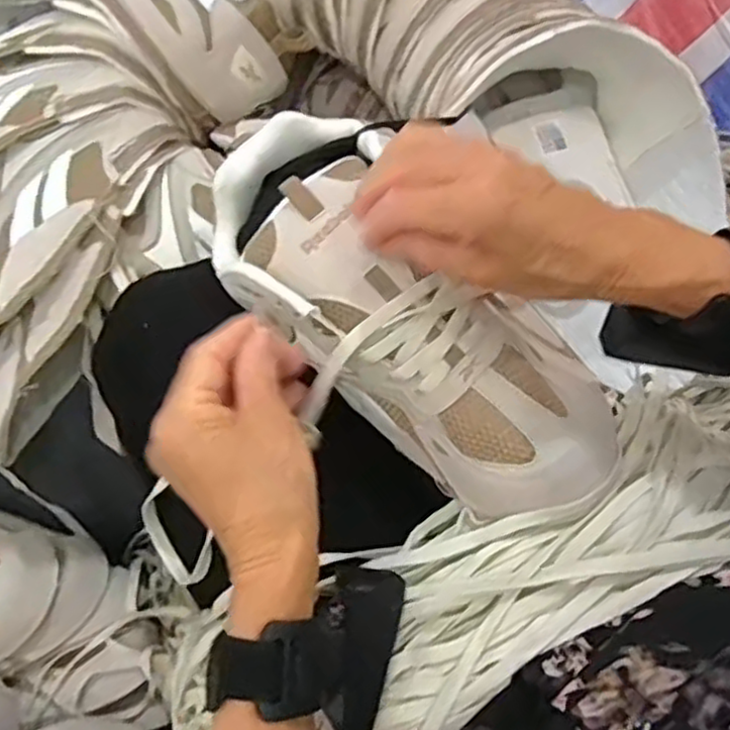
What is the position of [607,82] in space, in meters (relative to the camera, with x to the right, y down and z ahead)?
(0.179, -0.209, 0.499)

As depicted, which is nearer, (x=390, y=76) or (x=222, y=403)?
(x=222, y=403)

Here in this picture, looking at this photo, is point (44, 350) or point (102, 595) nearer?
point (44, 350)

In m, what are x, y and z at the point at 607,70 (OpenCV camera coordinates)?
(0.177, -0.216, 0.493)

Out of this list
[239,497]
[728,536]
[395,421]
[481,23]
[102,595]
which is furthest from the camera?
[102,595]

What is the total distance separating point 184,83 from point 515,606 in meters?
0.411

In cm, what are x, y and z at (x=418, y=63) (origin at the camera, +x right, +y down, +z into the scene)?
(3.9, -21.7, 49.6)

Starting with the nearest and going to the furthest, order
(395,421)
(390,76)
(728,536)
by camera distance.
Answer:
(728,536) → (395,421) → (390,76)

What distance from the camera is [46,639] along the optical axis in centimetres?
57.6

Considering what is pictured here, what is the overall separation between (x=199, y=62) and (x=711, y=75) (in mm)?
563

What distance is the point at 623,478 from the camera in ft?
1.204

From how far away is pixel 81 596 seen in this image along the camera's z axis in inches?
23.07

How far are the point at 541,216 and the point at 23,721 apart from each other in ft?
1.755

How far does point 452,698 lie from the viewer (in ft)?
1.140

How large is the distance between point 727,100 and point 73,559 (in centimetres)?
78.4

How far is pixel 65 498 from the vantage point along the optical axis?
0.714 m

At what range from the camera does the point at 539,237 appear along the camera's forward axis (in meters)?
0.293

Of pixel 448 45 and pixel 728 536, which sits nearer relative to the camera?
pixel 728 536

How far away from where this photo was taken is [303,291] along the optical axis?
38.1cm

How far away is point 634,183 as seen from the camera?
51.5cm

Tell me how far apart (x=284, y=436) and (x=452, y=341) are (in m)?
0.112

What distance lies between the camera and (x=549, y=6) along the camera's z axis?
1.564 ft

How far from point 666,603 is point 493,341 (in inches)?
6.05
